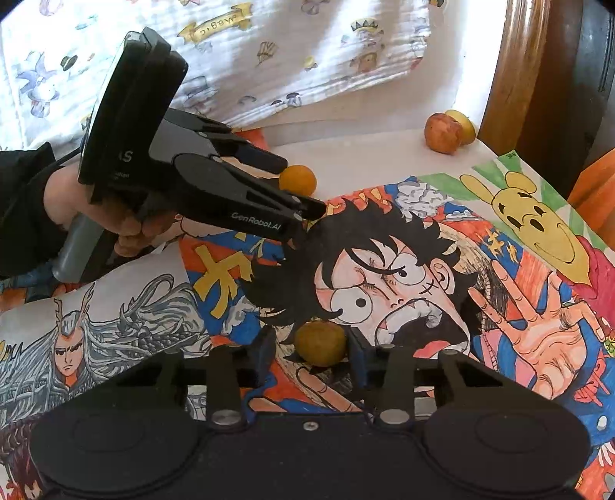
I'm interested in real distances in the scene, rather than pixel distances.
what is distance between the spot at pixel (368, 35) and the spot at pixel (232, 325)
328 mm
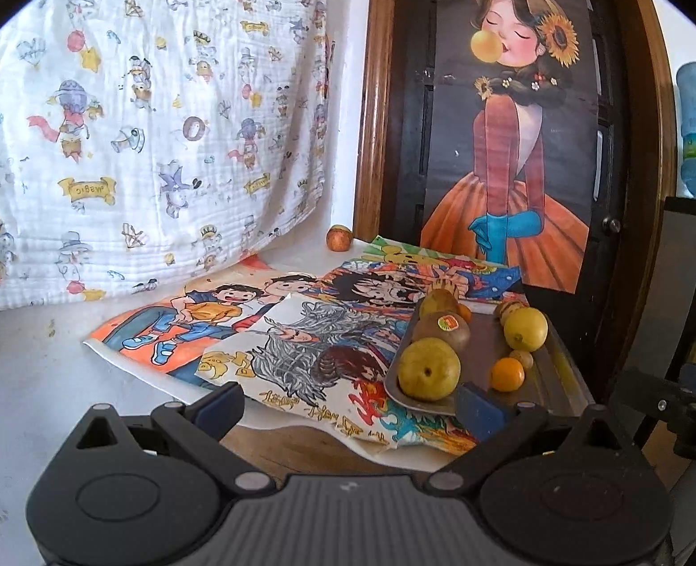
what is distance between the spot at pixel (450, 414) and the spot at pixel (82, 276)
374 mm
